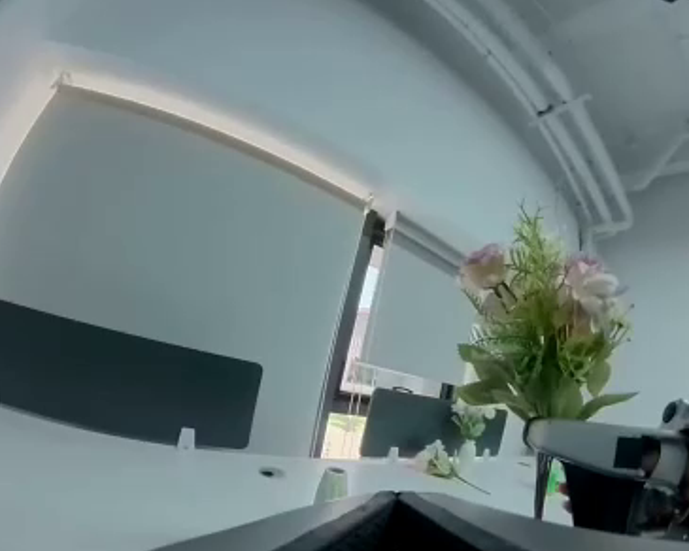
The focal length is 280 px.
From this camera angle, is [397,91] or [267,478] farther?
[397,91]

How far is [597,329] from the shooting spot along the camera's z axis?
14.3cm

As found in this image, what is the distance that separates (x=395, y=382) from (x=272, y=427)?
0.629 m

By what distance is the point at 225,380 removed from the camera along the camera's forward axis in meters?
0.652

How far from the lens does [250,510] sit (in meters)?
0.383

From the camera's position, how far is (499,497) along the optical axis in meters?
0.562

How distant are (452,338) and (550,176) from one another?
155.6 centimetres

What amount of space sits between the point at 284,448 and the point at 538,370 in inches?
35.86

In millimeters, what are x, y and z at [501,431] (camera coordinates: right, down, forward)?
(706, 681, 1025)

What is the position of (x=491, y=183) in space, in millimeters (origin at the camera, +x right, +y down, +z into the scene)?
(743, -513, 1400)

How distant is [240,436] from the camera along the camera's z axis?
632 mm

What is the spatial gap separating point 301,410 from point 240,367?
1.090 ft

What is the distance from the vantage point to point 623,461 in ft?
0.309

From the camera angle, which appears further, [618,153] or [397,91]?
[618,153]

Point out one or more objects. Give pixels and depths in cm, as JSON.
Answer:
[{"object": "flowers", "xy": [544, 327], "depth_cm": 16.3}]

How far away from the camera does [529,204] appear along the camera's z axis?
1.584 m

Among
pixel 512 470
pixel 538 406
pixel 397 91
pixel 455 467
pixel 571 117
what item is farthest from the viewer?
pixel 571 117

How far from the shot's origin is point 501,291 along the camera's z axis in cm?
19.2
